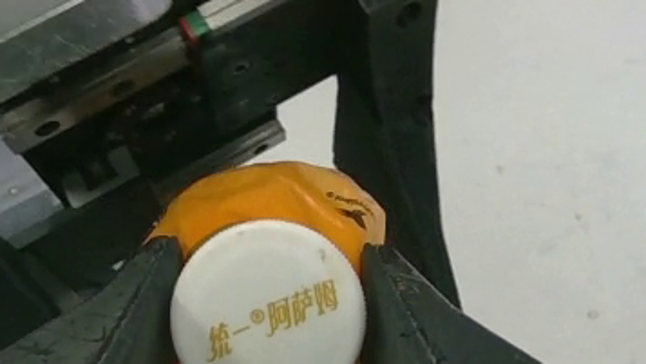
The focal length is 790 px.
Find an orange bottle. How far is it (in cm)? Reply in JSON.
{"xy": [272, 227], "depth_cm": 12.2}
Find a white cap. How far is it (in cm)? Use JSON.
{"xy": [266, 314], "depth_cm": 11.7}
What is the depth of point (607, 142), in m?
0.596
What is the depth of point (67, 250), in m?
0.227
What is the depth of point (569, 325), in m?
0.526
